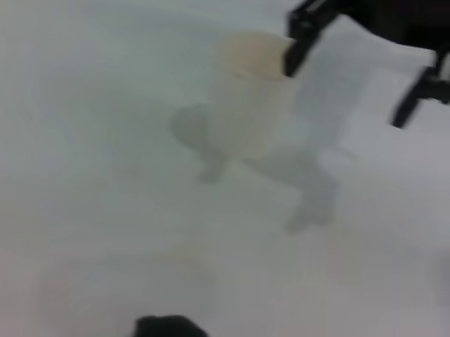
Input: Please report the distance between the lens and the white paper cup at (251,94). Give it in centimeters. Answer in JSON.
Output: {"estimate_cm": 37.5}
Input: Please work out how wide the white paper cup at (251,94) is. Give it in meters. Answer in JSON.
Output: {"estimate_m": 0.059}
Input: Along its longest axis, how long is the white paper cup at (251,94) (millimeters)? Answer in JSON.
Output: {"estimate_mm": 95}
